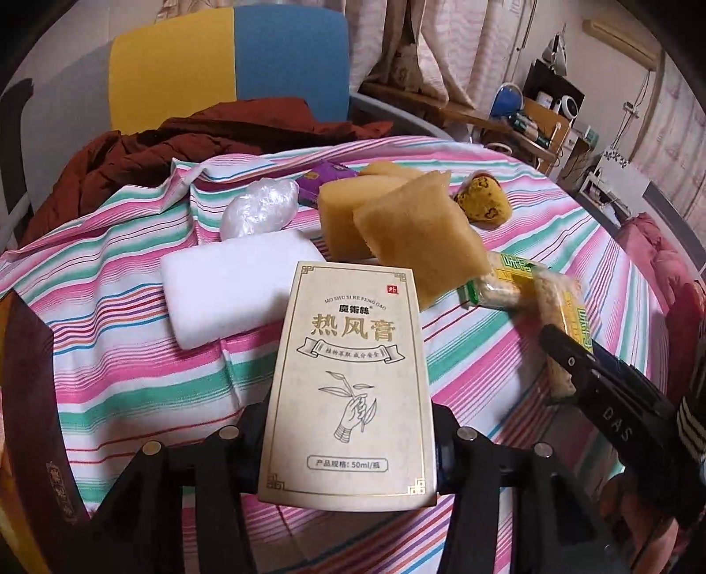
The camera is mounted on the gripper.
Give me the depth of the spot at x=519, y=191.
13.6 in
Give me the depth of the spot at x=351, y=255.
6.8 in
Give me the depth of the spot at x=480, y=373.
5.8 in
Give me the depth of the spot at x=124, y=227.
7.1 in
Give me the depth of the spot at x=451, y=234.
5.1 in
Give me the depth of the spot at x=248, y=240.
5.9 in
